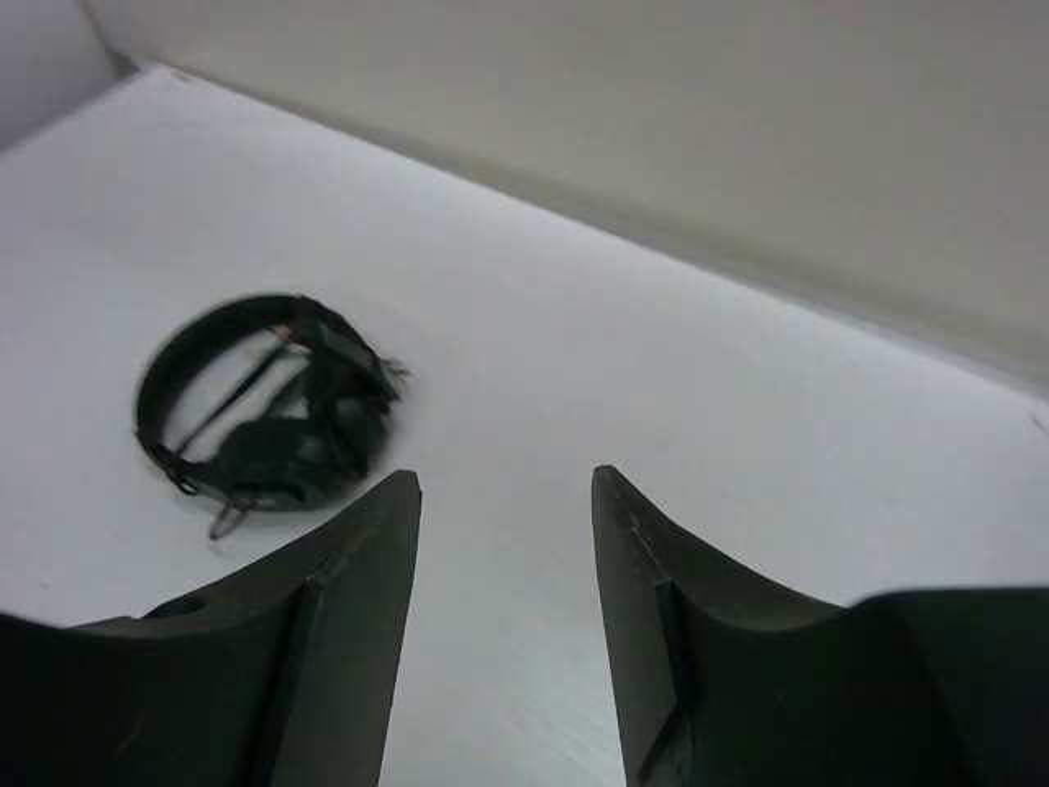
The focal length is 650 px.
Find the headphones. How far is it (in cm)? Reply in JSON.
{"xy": [279, 463], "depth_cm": 40.2}
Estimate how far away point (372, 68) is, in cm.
62.4
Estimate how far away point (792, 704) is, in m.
0.044
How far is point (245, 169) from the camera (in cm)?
66.2
